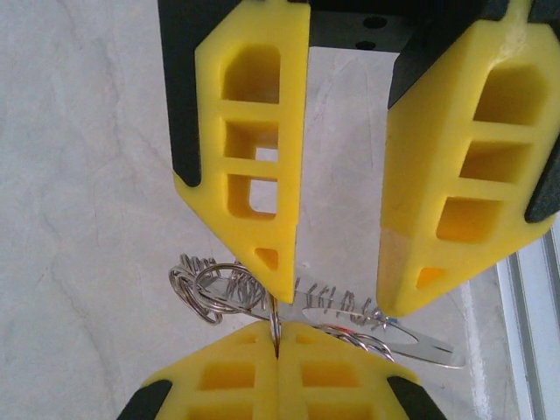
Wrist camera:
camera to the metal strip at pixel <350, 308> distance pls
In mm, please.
Estimated at 307mm.

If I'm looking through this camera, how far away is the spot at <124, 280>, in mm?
349mm from the camera.

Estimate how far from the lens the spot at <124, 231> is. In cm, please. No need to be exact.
Close to 36cm.

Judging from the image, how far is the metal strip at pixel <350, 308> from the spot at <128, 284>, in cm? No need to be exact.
Around 22cm.

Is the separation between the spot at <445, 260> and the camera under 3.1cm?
No.

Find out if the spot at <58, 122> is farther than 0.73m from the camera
No.

